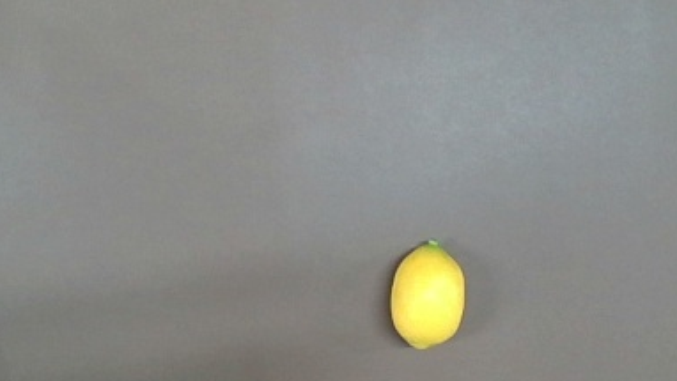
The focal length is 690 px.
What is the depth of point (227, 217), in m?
0.62
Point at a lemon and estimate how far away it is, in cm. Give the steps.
Location: (426, 302)
Edges: (427, 243), (427, 348)
Span in pixels = 348 - 243 = 105 px
True span ≈ 8.8 cm
Distance from the camera = focal length · true span / span in pixels = 690 · 8.8 / 105 = 57.8 cm
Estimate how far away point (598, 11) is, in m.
0.60
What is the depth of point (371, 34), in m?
0.61
